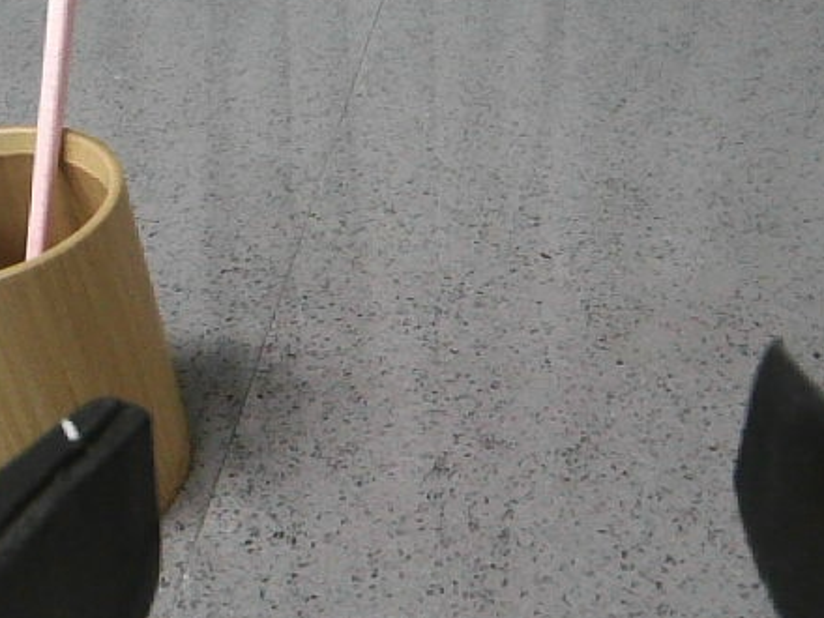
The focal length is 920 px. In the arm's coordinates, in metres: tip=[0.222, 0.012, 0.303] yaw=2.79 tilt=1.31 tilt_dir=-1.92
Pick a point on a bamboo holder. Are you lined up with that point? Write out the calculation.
Bamboo holder: at (8, 313)
Going straight down, the gripper lands: below the picture
Gap right in the picture ≈ -0.122 m
Gap up in the picture ≈ 0.116 m
Picture right, in the arm's axes = (cos(yaw), sin(yaw)) = (cos(2.79), sin(2.79)) = (-0.939, 0.344)
Picture up, in the arm's axes = (-sin(yaw), cos(yaw)) = (-0.344, -0.939)
Move = gap right × picture right + gap up × picture up = -0.122 × (-0.939, 0.344) + 0.116 × (-0.344, -0.939) = (0.075, -0.151) m
Target = tip + move = (0.222, 0.012) + (0.075, -0.151) = (0.297, -0.139) m
Distance to move = √(0.075² + (-0.151)²) = 0.169 m
Lined up (within 0.02 m)? 0.169 ≥ 0.02, so no
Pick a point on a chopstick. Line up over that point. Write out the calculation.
Chopstick: at (58, 40)
Going straight down, the gripper lands: below the picture
Gap right in the picture ≈ -0.118 m
Gap up in the picture ≈ 0.192 m
Picture right, in the arm's axes = (cos(yaw), sin(yaw)) = (cos(2.79), sin(2.79)) = (-0.939, 0.344)
Picture up, in the arm's axes = (-sin(yaw), cos(yaw)) = (-0.344, -0.939)
Move = gap right × picture right + gap up × picture up = -0.118 × (-0.939, 0.344) + 0.192 × (-0.344, -0.939) = (0.045, -0.221) m
Target = tip + move = (0.222, 0.012) + (0.045, -0.221) = (0.267, -0.209) m
Distance to move = √(0.045² + (-0.221)²) = 0.226 m
Lined up already (within 0.02 m)? 0.226 ≥ 0.02, so no
